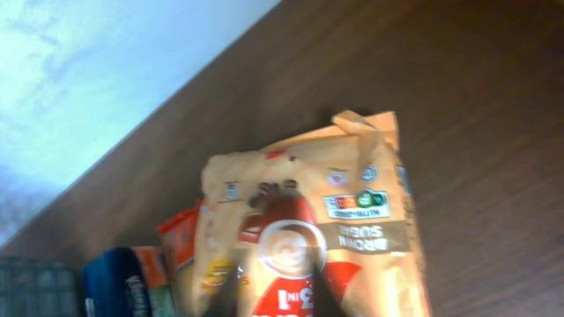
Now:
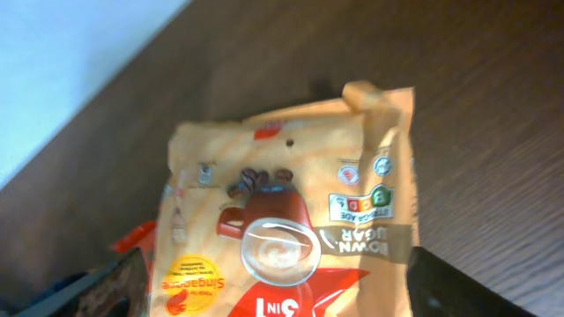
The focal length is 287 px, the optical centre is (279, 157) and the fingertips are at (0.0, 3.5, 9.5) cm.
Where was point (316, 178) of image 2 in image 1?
[318, 186]
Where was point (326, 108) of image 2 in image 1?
[324, 133]
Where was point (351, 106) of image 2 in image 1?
[344, 130]
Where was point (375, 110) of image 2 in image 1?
[363, 132]
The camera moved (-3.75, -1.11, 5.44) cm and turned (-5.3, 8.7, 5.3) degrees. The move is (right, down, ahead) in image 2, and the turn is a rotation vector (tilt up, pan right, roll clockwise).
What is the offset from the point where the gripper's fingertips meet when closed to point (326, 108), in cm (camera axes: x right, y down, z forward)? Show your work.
In image 1: (324, 133)
Lens distortion: small
Corrected for the turn = (324, 133) rotated by (5.3, -8.7, -5.3) degrees = (277, 104)
Shift in x = 277 − 326 = -49 px
Pixels from centre = 277 − 279 = -2 px
Depth = (focal length × move right − pixels from centre × move ahead) ÷ shift = (287 × (-3.75) − (-2) × 5.44) ÷ (-49) = (-1076.25 − (-10.88)) ÷ (-49) = -1065.37 ÷ (-49) = 21.7 cm
Right of the camera = (x − centre x) × depth ÷ focal length = (326 − 279) × 21.7 ÷ 287 = 3.6 cm
Down from the camera = (y − centre y) × depth ÷ focal length = (108 − 157) × 21.7 ÷ 287 = -3.7 cm
Offset = (right, down, depth) − fingertips = (3.6, -3.7, 21.7) − (0.0, 3.5, 9.5) = (3.6, -7.2, 12.2) cm
Between the fingers? no
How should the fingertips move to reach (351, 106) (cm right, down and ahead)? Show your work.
In image 1: (344, 130)
Lens distortion: small
Corrected for the turn = (344, 130) rotated by (5.3, -8.7, -5.3) degrees = (296, 100)
Shift in x = 296 − 351 = -55 px
Pixels from centre = 296 − 279 = 17 px
Depth = (focal length × move right − pixels from centre × move ahead) ÷ shift = (287 × (-3.75) − 17 × 5.44) ÷ (-55) = (-1076.25 − 92.48) ÷ (-55) = -1168.73 ÷ (-55) = 21.2 cm
Right of the camera = (x − centre x) × depth ÷ focal length = (351 − 279) × 21.2 ÷ 287 = 5.3 cm
Down from the camera = (y − centre y) × depth ÷ focal length = (106 − 157) × 21.2 ÷ 287 = -3.8 cm
Offset = (right, down, depth) − fingertips = (5.3, -3.8, 21.2) − (0.0, 3.5, 9.5) = (5.3, -7.3, 11.7) cm
Between the fingers? no
